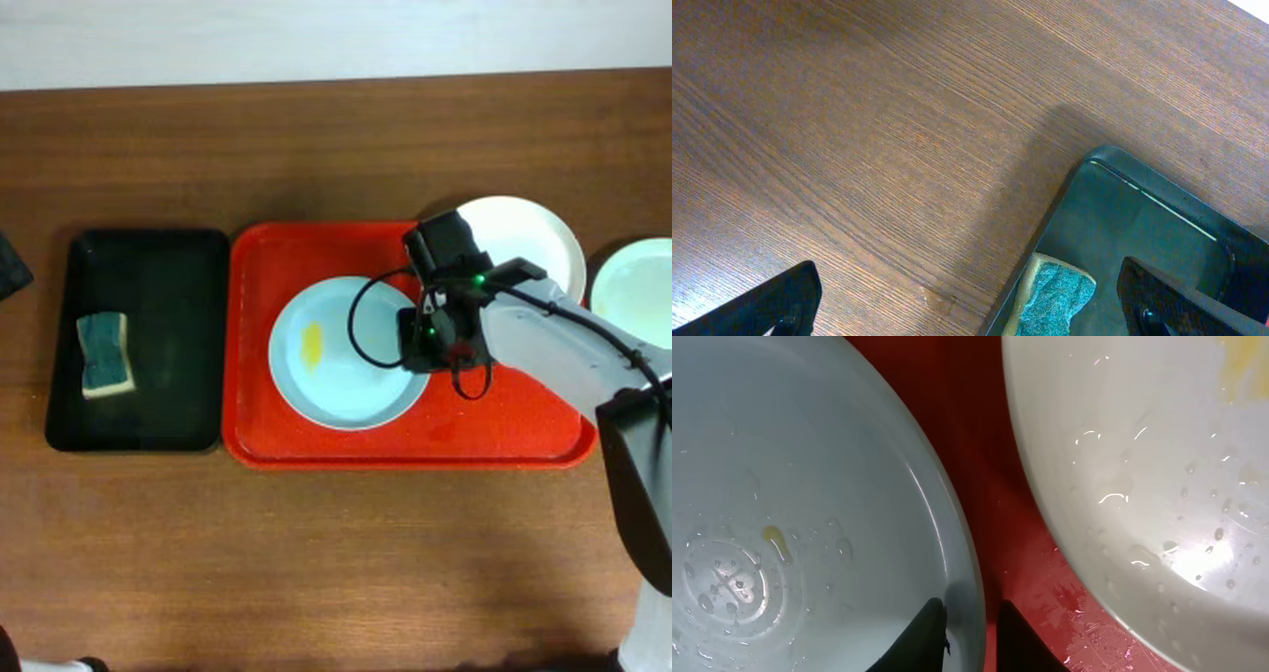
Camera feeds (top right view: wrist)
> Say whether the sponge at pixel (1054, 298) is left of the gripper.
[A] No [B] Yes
A
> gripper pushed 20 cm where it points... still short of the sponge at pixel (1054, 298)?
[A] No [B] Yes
A
